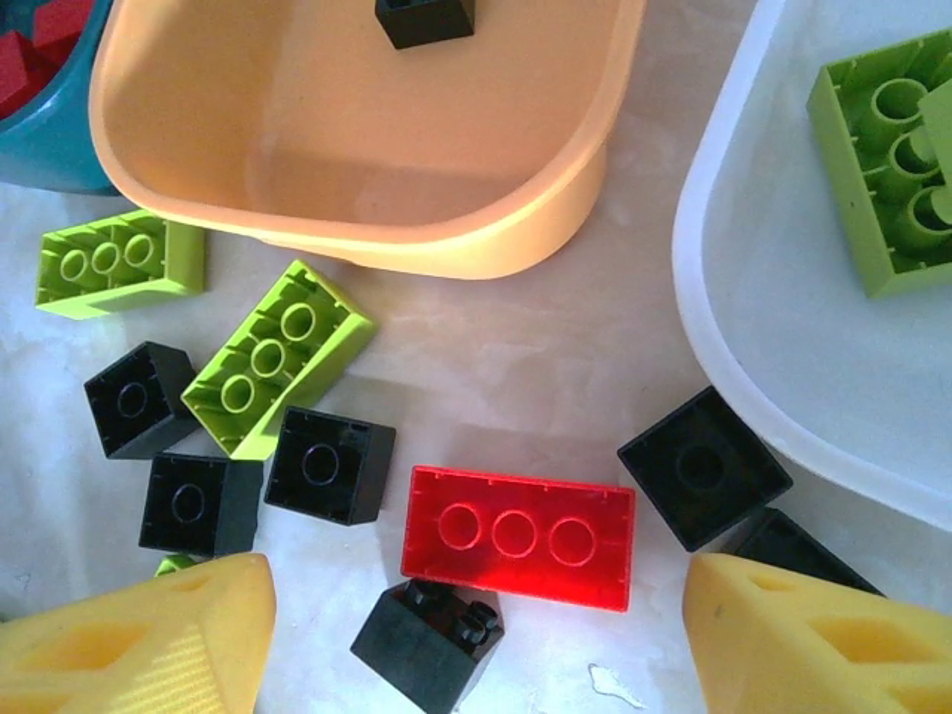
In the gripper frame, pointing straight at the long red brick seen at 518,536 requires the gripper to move down.
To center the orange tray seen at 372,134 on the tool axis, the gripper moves 0.039 meters to the left and 0.054 meters up.
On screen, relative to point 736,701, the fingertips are higher.
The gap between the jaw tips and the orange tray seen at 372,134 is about 0.182 meters.
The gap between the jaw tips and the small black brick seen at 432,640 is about 0.072 meters.
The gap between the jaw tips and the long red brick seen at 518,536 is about 0.072 meters.
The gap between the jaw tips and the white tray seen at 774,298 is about 0.130 meters.
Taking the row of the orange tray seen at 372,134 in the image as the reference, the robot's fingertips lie below it.
